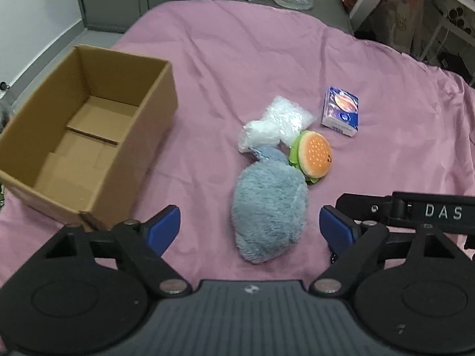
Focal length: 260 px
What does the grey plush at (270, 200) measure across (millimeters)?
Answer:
65mm
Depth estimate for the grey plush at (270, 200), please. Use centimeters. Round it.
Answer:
21cm
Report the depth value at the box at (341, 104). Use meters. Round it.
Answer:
0.36m
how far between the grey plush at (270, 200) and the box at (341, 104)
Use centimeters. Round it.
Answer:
21cm
